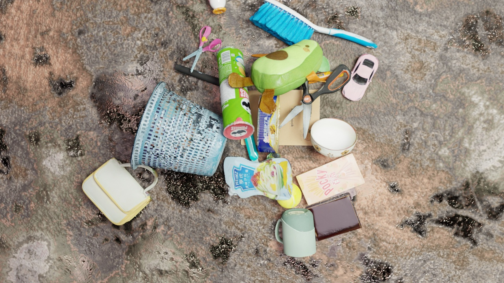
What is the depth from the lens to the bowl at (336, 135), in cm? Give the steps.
Edges: (310, 137), (356, 137)
Actual span across the line of sight: about 11.5 cm
Span in the image = 356 - 310 = 46 px
Focal length: about 360 px
Distance from the camera = focal length * actual span / span in the image = 360 * 11.5 / 46 = 90.0 cm
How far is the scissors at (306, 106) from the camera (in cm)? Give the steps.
Edges: (350, 71), (303, 134)
Actual span across the line of sight: about 19.6 cm
Span in the image = sqrt((350 - 303)^2 + (134 - 71)^2) = 79 px
Distance from the camera = focal length * actual span / span in the image = 360 * 19.6 / 79 = 89.3 cm
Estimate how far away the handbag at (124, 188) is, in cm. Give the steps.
Edges: (102, 213), (151, 168)
Actual span across the line of sight: about 18.4 cm
Span in the image = sqrt((151 - 102)^2 + (213 - 168)^2) = 67 px
Distance from the camera = focal length * actual span / span in the image = 360 * 18.4 / 67 = 98.9 cm
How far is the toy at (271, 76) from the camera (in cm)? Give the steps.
Edges: (233, 87), (309, 39)
Actual span across the line of sight: about 20.8 cm
Span in the image = sqrt((309 - 233)^2 + (87 - 39)^2) = 90 px
Distance from the camera = focal length * actual span / span in the image = 360 * 20.8 / 90 = 83.2 cm
